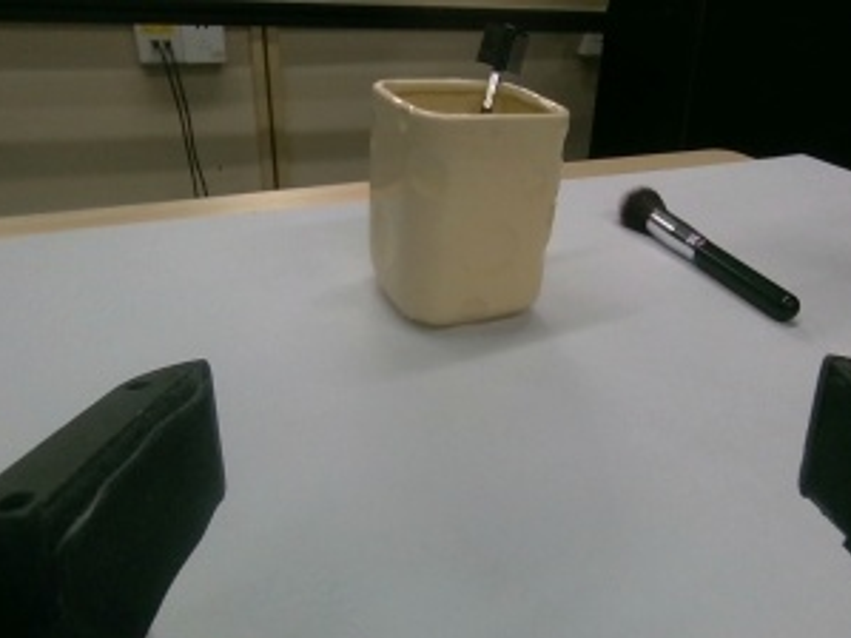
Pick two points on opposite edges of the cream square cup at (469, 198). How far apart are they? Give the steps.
True size: about 13.1 cm
Opposite edges: (469, 81), (469, 320)
Size in the image = 320 - 81 = 239 px
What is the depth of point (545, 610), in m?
0.190
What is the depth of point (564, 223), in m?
0.461
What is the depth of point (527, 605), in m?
0.191
